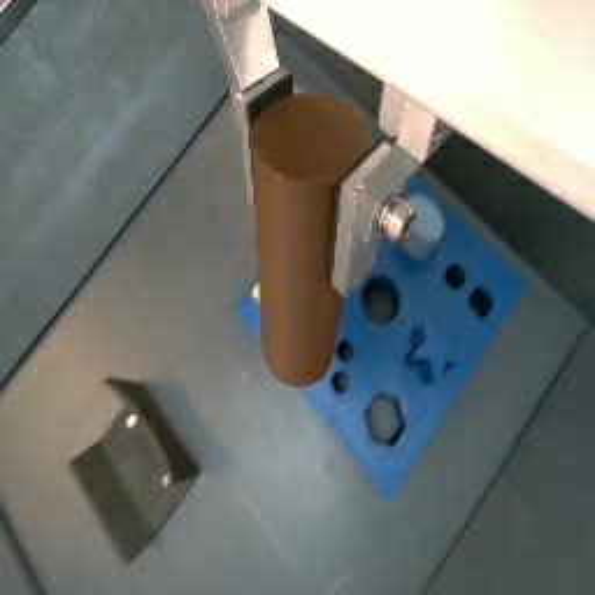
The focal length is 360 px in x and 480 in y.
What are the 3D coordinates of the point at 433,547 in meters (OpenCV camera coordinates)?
(0.158, 0.207, 0.397)

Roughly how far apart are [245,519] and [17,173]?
1.434ft

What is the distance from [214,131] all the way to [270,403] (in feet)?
1.007

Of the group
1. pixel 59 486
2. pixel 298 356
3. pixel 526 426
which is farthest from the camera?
pixel 59 486

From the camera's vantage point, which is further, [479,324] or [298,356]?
[479,324]

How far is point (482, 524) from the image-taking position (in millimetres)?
381

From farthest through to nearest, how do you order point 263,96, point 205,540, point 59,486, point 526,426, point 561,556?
point 59,486 > point 205,540 > point 526,426 > point 561,556 > point 263,96

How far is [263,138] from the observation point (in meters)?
0.122

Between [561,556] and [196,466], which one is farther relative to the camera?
[196,466]

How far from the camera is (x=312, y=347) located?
16.9 cm

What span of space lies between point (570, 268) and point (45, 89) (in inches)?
25.35

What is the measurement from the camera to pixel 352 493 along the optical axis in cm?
42.0

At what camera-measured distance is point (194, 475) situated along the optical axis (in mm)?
433

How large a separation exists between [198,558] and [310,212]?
42.3cm

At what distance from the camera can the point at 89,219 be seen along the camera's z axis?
50.4 centimetres

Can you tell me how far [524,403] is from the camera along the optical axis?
409 millimetres

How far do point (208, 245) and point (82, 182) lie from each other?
0.594 ft

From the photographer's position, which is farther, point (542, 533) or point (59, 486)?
point (59, 486)

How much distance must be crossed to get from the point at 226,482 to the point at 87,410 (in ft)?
0.688

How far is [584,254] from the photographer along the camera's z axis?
0.375 meters

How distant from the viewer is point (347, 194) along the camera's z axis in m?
0.107

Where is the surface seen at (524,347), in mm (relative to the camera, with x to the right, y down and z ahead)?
(271, 44, 418)

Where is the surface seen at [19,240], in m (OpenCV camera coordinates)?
(-0.361, -0.057, 0.478)
